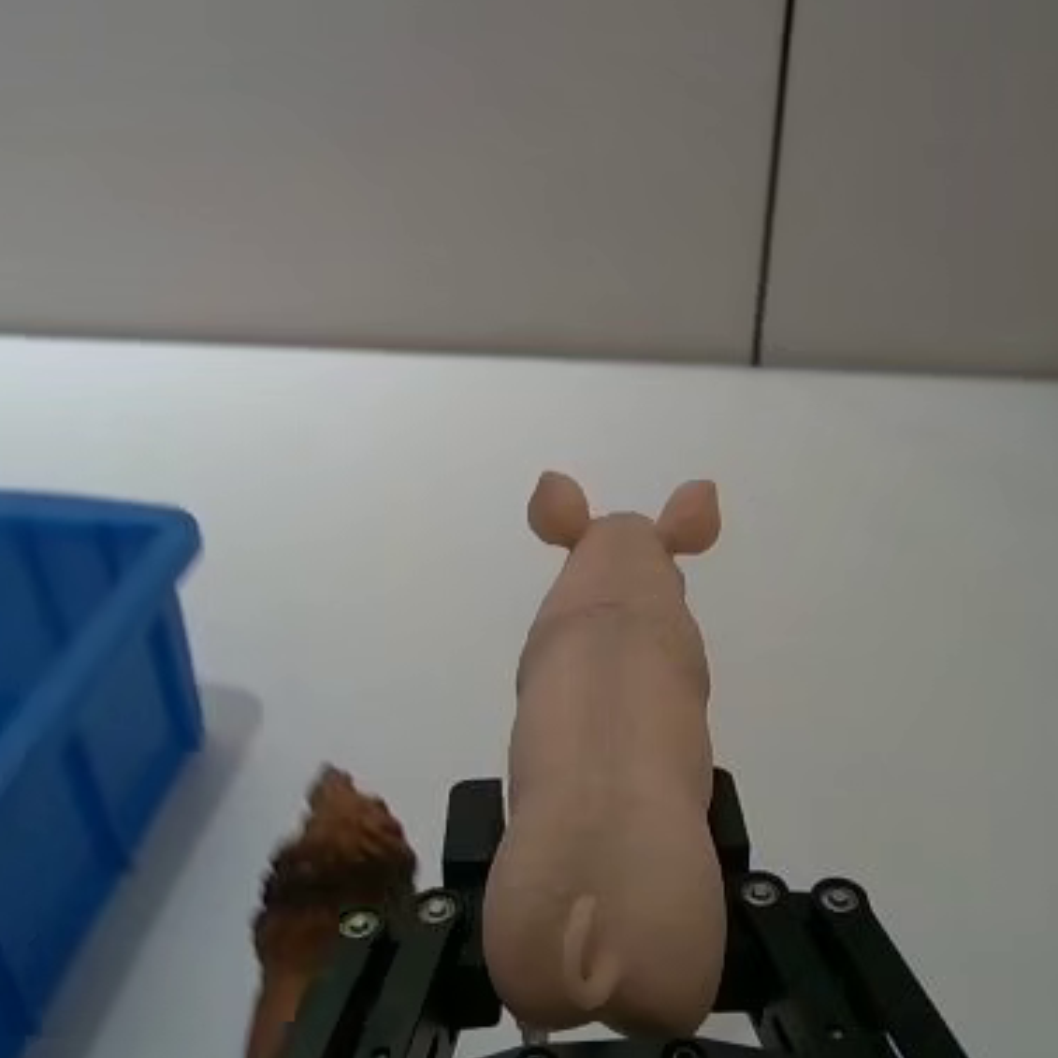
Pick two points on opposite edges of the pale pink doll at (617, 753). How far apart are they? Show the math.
Physical size ~ 2.8 cm
Edges: (511, 749), (713, 758)
Size in the image = sqrt((713 - 511)**2 + (758 - 749)**2) = 202 px
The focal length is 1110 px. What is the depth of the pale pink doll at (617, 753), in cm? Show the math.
Distance = focal length * physical size / size in the image = 1110 * 2.8 / 202 = 15.4 cm
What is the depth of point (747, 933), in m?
0.142
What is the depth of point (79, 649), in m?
0.263
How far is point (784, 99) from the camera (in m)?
0.501
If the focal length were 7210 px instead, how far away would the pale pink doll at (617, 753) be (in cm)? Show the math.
Distance = focal length * physical size / size in the image = 7210 * 2.8 / 202 = 99.9 cm
